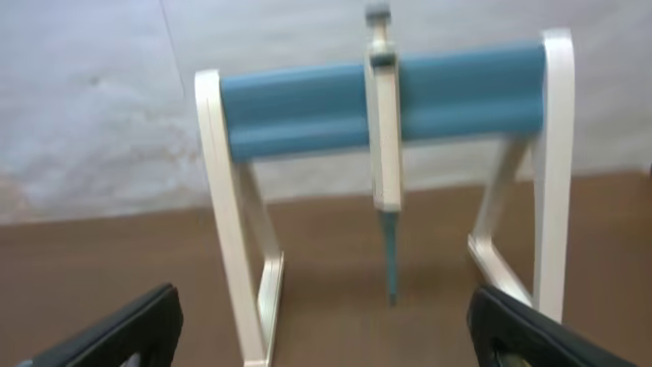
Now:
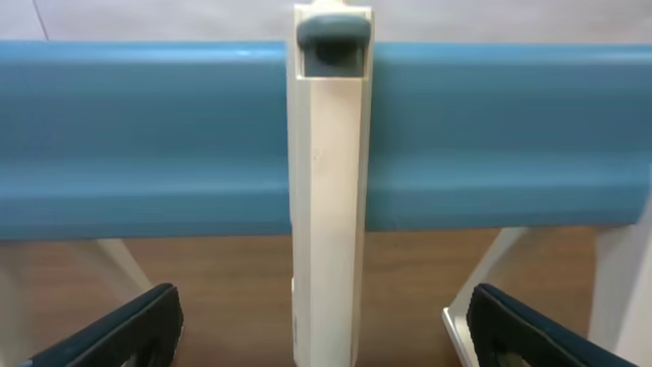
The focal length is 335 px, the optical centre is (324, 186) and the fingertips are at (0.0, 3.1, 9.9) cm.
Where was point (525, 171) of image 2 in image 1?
[479, 106]
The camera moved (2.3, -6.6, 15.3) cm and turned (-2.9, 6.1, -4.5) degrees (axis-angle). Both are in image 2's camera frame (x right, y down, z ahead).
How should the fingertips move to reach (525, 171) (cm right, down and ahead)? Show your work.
In image 1: (479, 106)
Lens distortion: small
Corrected for the turn = (479, 106) rotated by (2.9, -6.1, 4.5) degrees = (445, 102)
Disparity in x = 445 − 525 = -80 px
Pixels from centre = 445 − 324 = 121 px
Depth = (focal length × move right − pixels from centre × move ahead) ÷ disparity = (335 × 2.3 − 121 × 15.3) ÷ (-80) = (770.5 − 1851.3) ÷ (-80) = -1080.8 ÷ (-80) = 13.5 cm
Right of the camera = (x − centre x) × depth ÷ focal length = (525 − 324) × 13.5 ÷ 335 = 8.1 cm
Down from the camera = (y − centre y) × depth ÷ focal length = (171 − 186) × 13.5 ÷ 335 = -0.6 cm
Offset = (right, down, depth) − fingertips = (8.1, -0.6, 13.5) − (0.0, 3.1, 9.9) = (8.1, -3.7, 3.6) cm
Would the fingertips close on that exact spot? no
